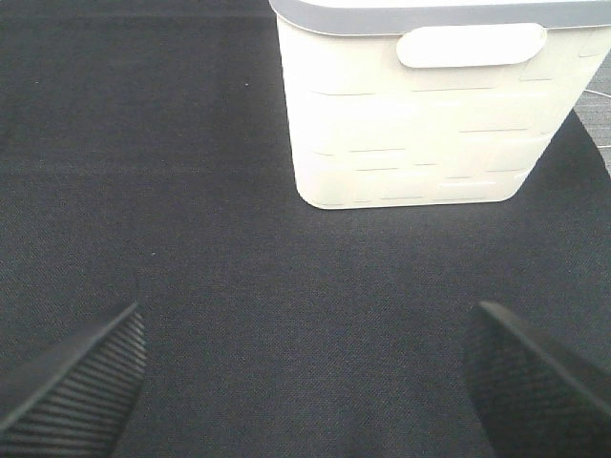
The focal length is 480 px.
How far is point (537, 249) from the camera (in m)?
0.419
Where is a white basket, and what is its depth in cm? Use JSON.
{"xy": [437, 114], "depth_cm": 35.0}
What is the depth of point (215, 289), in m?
0.396
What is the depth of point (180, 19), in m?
0.648
